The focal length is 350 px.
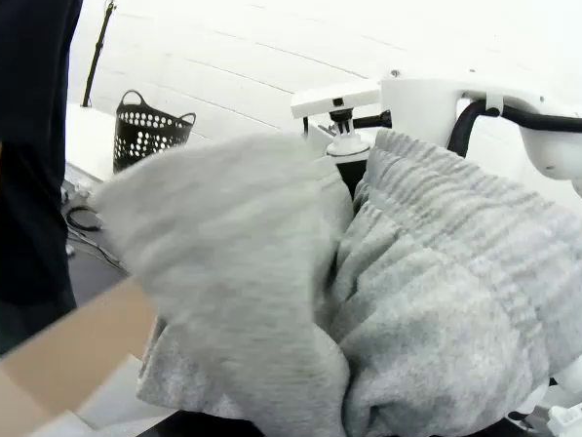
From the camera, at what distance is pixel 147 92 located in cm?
188.9

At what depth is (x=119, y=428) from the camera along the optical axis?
1.115ft

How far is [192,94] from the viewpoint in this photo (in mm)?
1825

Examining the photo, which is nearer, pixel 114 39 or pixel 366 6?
pixel 366 6

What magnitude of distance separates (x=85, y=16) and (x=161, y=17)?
71.1 centimetres

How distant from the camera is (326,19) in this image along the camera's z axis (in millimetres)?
1604

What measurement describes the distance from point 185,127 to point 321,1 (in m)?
1.18

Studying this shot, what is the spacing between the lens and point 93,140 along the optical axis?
1.12 meters

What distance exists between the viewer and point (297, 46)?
1.66 meters

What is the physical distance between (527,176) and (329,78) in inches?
44.63

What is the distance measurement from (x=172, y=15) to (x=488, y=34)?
1756 mm

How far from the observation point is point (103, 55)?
191.4 centimetres

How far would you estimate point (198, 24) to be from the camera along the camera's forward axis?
173.8 centimetres

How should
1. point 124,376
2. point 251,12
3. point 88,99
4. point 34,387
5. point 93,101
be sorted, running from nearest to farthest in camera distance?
1. point 34,387
2. point 124,376
3. point 88,99
4. point 251,12
5. point 93,101

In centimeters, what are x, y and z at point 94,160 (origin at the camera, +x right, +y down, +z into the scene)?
(-62.5, -18.5, 99.2)

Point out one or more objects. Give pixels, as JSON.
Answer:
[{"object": "grey cloth", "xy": [380, 301]}]

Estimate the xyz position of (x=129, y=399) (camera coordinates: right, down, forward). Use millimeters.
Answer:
(-209, 236, 384)

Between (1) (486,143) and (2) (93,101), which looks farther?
(2) (93,101)
